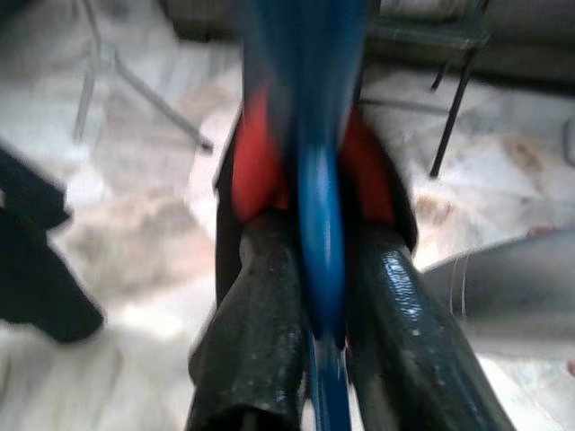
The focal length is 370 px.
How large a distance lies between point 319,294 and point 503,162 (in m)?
1.30

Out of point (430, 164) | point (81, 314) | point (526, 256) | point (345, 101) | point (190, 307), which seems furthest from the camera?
point (430, 164)

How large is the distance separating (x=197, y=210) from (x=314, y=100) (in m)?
0.99

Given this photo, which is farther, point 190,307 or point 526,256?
point 190,307

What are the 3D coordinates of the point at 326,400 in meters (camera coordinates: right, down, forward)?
(0.008, 0.039, 0.078)

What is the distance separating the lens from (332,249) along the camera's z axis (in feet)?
0.23

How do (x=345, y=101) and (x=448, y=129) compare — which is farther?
(x=448, y=129)

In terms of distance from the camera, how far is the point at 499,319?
27.4 cm

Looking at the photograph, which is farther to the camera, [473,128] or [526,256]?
[473,128]

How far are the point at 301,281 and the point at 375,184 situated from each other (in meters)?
0.03

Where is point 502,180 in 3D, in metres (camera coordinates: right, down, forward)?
(0.657, -0.113, 1.120)

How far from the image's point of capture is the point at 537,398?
0.77 metres

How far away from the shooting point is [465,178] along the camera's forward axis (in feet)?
3.68

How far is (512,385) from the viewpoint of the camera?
78.8cm

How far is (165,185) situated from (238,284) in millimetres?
1074

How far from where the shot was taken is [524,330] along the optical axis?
26.4 cm

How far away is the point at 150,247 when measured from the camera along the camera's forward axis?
959 mm

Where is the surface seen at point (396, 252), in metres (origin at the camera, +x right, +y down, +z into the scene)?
(0.021, 0.007, 0.071)

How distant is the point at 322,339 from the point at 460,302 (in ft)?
0.86

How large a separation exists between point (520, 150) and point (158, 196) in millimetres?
1160

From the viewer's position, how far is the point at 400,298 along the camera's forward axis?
0.200ft

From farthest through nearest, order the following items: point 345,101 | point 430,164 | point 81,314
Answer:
point 430,164
point 81,314
point 345,101

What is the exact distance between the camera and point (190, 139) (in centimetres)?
117.9
